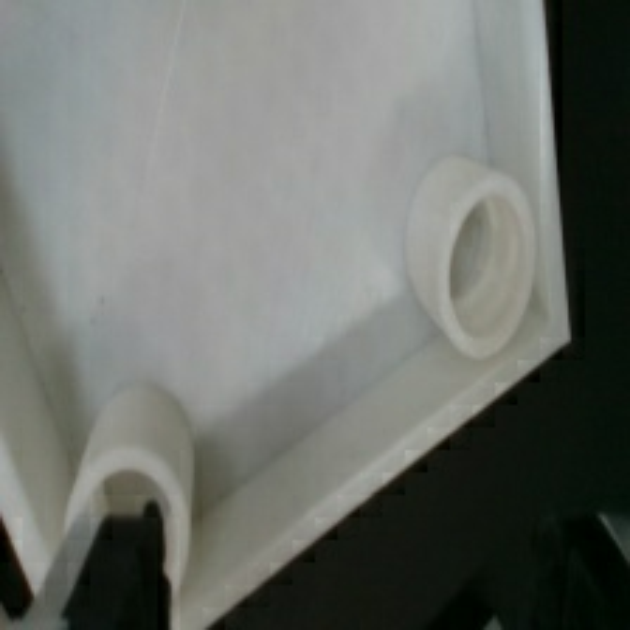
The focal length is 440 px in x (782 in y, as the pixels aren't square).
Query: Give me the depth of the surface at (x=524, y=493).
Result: 190 mm
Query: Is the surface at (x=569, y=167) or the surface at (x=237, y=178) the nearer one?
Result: The surface at (x=237, y=178)
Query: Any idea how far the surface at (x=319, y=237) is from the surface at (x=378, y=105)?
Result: 31 mm
